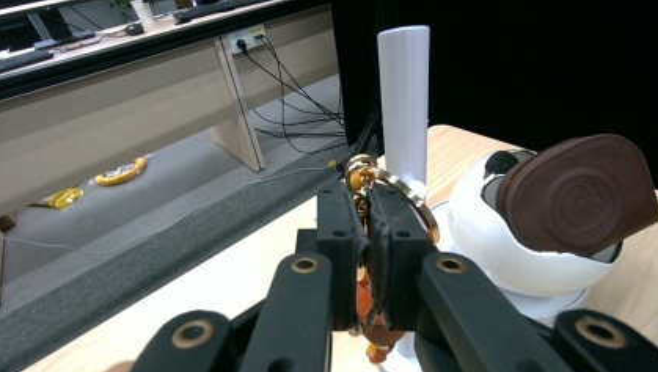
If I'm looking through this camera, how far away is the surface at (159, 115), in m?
About 1.318 m
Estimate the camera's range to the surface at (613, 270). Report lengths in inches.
About 12.7 in
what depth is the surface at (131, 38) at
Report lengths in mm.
About 932 mm
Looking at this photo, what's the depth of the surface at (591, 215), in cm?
About 24.9 cm
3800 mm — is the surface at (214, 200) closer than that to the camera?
Yes
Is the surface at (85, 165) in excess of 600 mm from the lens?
Yes
